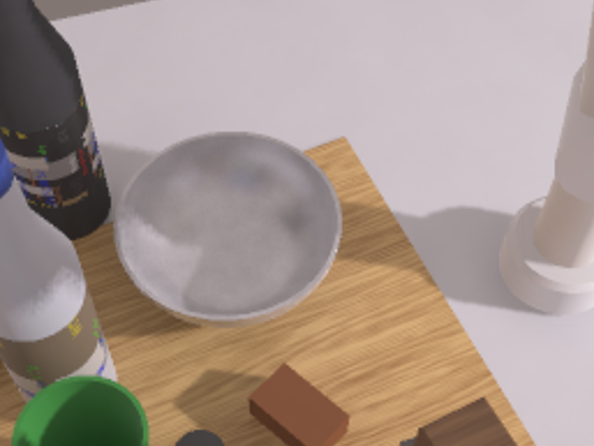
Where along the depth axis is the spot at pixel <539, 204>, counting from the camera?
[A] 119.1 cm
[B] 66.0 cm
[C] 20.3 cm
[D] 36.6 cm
B
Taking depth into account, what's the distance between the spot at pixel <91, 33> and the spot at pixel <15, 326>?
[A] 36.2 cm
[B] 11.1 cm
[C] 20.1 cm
A
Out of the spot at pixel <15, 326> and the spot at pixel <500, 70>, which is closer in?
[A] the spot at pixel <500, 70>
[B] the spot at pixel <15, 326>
B
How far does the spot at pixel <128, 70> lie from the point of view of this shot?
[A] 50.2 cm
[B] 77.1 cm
B
